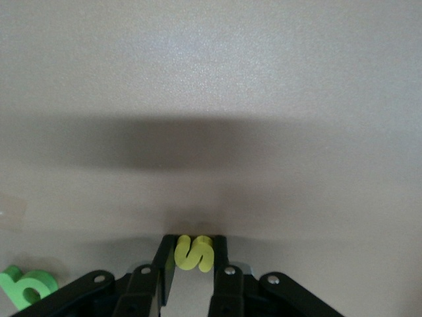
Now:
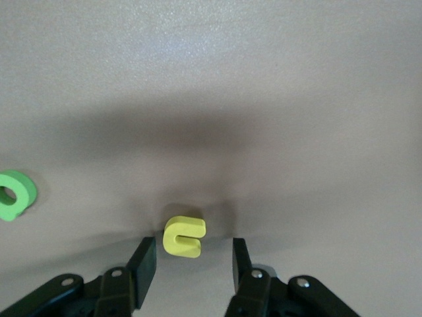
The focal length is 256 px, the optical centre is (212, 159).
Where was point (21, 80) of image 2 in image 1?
[81, 211]
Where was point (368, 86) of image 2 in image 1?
[357, 289]
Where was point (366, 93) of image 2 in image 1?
[355, 293]
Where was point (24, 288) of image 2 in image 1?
out of view
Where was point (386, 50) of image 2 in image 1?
[378, 267]
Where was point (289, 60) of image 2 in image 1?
[300, 254]
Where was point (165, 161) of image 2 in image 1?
[174, 299]
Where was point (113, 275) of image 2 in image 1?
on the gripper
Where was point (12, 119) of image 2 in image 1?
[62, 235]
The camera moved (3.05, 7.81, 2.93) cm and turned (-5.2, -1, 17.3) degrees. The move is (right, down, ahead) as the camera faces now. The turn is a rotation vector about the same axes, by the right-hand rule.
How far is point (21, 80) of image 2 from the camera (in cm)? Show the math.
Same point in image 1: (81, 211)
Lens distortion: small
Without the rotation = (81, 211) rotated by (5.2, 1, -17.3) degrees = (106, 222)
Disparity in y = 222 − 80 = 142 px
Pixels from centre = 222 − 159 = 63 px
Depth = (focal length × move down − pixels from centre × move ahead) / disparity = (256 × 7.81 − 63 × 2.93) / 142 = (1999.36 − 184.59) / 142 = 1814.77 / 142 = 12.8 cm
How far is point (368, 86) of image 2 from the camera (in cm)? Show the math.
Same point in image 1: (357, 289)
Lens distortion: small
Without the rotation = (357, 289) rotated by (5.2, 1, -17.3) degrees = (386, 215)
Disparity in y = 215 − 86 = 129 px
Pixels from centre = 215 − 159 = 56 px
Depth = (focal length × move down − pixels from centre × move ahead) / disparity = (256 × 7.81 − 56 × 2.93) / 129 = (1999.36 − 164.08) / 129 = 1835.28 / 129 = 14.2 cm
